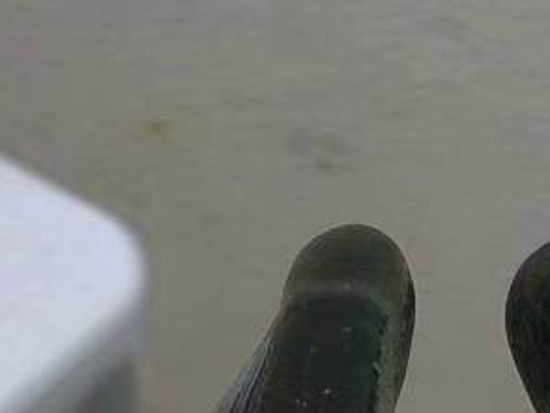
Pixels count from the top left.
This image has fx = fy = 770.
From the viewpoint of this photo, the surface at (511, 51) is 228 mm away.
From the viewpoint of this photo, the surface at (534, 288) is 91 mm away.
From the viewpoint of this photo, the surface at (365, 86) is 261 mm away.
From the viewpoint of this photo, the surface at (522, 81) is 230 mm away.
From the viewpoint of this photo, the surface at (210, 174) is 316 mm away.
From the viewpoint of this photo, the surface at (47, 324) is 154 mm away.
